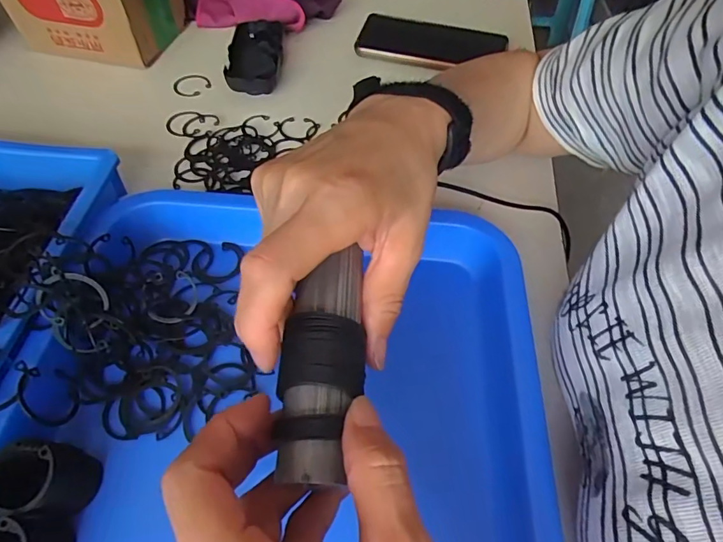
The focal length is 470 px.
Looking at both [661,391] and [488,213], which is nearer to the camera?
[661,391]

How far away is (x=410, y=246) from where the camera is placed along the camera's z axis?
211 mm

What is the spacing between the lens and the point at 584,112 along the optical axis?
304 mm

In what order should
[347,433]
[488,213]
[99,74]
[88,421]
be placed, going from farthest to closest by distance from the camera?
[99,74], [488,213], [88,421], [347,433]

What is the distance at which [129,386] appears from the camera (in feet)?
0.961

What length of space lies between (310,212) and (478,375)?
17.9 centimetres

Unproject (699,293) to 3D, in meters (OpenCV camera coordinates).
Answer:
(0.132, 0.009, 0.184)

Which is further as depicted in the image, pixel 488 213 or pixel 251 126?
pixel 251 126

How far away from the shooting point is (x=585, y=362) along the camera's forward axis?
23.9 cm

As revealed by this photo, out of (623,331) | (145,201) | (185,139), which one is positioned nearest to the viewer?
(623,331)

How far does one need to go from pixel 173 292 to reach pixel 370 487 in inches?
9.32

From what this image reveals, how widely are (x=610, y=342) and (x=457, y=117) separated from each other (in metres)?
0.136

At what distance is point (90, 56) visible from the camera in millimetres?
509

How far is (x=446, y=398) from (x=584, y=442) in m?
0.085

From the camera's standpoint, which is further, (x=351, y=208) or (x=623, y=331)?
(x=623, y=331)

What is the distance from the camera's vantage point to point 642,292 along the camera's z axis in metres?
0.212

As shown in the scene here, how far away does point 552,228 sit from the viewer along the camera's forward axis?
14.86 inches

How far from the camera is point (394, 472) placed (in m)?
0.152

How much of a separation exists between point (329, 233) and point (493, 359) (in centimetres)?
17.3

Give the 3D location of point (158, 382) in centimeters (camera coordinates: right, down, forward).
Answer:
(-12.7, 6.9, 29.3)

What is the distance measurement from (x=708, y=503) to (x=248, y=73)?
47.2cm

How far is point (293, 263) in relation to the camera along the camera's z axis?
0.168 m

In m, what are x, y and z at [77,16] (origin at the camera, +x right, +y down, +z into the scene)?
(-0.288, -0.258, 0.476)
